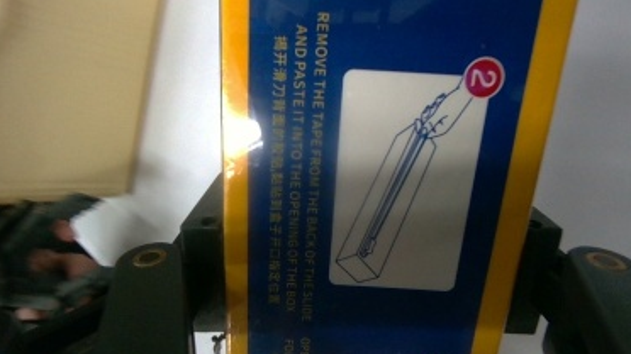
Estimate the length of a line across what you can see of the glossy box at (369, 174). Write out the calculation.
Actual size ≈ 5.7 cm
Opposite edges: (226, 174), (536, 174)
Size in the image = 536 − 226 = 310 px
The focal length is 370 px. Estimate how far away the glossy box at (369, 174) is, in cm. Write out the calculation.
Depth = focal length × actual size / size in the image = 370 × 5.7 / 310 = 6.8 cm
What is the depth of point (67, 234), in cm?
32.1
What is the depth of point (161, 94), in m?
0.40
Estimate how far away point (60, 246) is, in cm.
32.4
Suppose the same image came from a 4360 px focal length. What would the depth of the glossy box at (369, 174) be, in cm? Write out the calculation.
Depth = focal length × actual size / size in the image = 4360 × 5.7 / 310 = 80.2 cm
